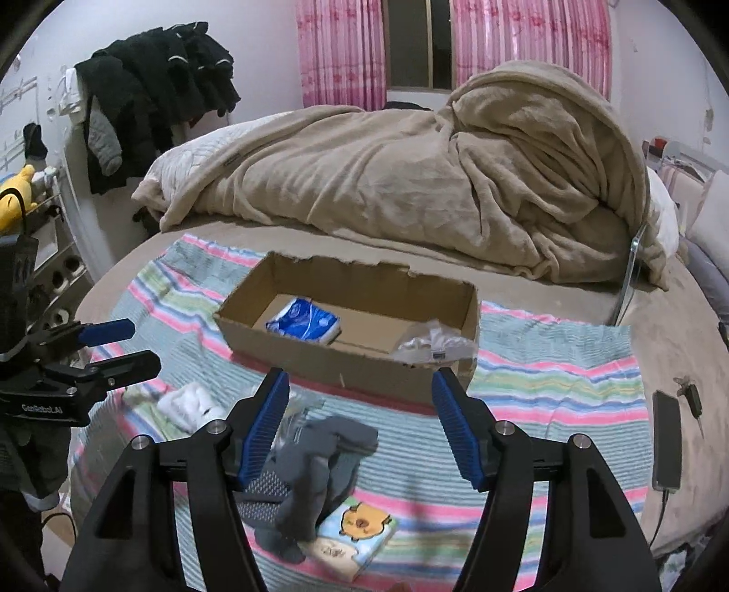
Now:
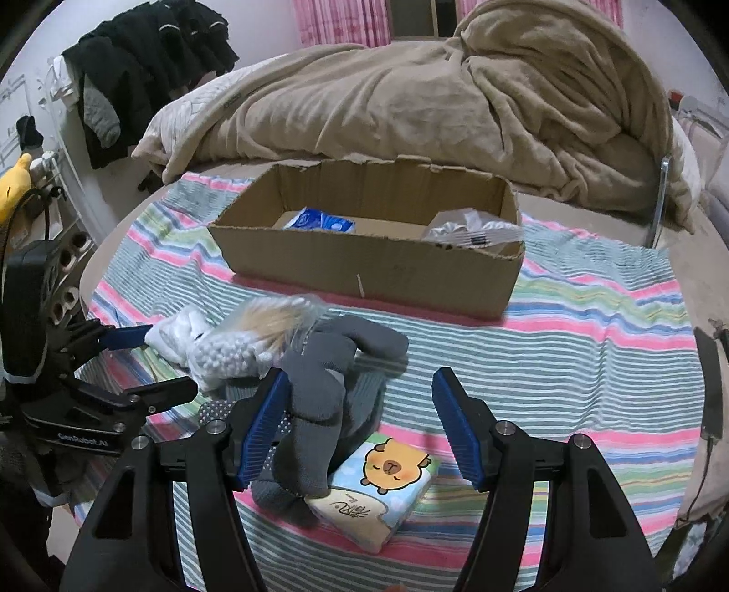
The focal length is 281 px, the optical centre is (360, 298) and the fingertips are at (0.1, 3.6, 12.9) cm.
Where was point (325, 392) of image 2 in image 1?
[315, 471]
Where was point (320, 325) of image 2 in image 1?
[311, 421]
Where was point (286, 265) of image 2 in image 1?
[280, 358]
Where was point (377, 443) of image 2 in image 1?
[351, 505]
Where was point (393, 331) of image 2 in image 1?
[367, 427]
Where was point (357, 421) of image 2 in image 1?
[337, 489]
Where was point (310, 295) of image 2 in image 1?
[301, 388]
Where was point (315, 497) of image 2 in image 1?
[304, 540]
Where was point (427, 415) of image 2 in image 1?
[392, 484]
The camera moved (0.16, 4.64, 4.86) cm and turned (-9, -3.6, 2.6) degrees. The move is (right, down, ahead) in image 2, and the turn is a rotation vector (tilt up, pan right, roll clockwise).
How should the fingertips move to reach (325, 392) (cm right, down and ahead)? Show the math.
Same point in image 1: (315, 471)
Lens distortion: too large to triangulate
Depth ≈ 11.9 cm
Right of the camera ≈ -1.5 cm
Down from the camera ≈ 4.2 cm
From the fingertips = (right, down, depth) - fingertips = (-1.5, 4.2, 11.9) - (0.1, 3.6, 12.9) = (-1.6, 0.6, -1.0) cm
Between the fingers? yes
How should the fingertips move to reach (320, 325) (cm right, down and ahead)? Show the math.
Same point in image 1: (311, 421)
Lens distortion: too large to triangulate
Depth ≈ 15.4 cm
Right of the camera = (x - centre x) * depth / focal length = (320 - 360) * 15.4 / 281 = -2.2 cm
Down from the camera = (y - centre y) * depth / focal length = (325 - 298) * 15.4 / 281 = 1.5 cm
From the fingertips = (right, down, depth) - fingertips = (-2.2, 1.5, 15.4) - (0.1, 3.6, 12.9) = (-2.3, -2.1, 2.5) cm
Between the fingers? no
